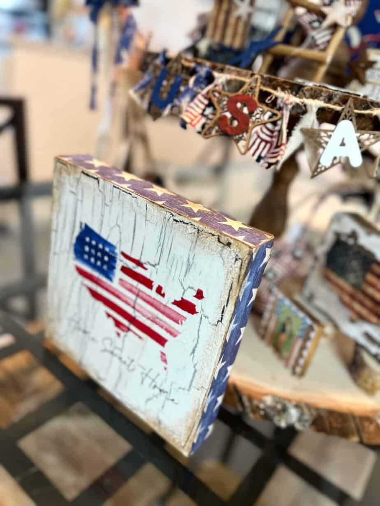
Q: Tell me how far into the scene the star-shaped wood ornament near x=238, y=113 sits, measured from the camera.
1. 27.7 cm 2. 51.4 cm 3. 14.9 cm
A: 2
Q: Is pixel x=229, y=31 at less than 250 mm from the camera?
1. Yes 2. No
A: 2
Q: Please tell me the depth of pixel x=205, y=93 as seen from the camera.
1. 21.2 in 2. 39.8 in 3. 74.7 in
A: 1
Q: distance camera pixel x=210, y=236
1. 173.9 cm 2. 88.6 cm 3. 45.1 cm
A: 3
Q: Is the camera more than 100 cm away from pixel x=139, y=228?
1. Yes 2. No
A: 2
